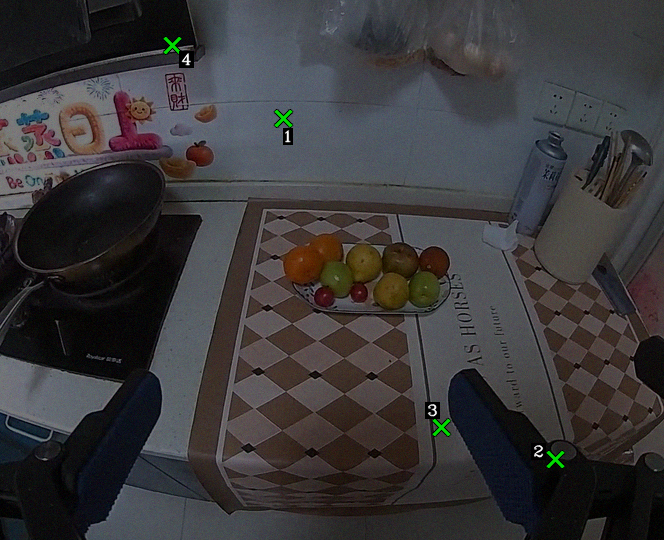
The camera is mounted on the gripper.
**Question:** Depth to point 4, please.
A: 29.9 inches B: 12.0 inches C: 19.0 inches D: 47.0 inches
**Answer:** C: 19.0 inches

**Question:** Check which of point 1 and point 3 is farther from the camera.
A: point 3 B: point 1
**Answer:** B: point 1

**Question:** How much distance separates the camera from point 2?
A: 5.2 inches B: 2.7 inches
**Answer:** B: 2.7 inches

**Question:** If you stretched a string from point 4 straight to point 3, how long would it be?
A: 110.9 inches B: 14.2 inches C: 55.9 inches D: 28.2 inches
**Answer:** D: 28.2 inches

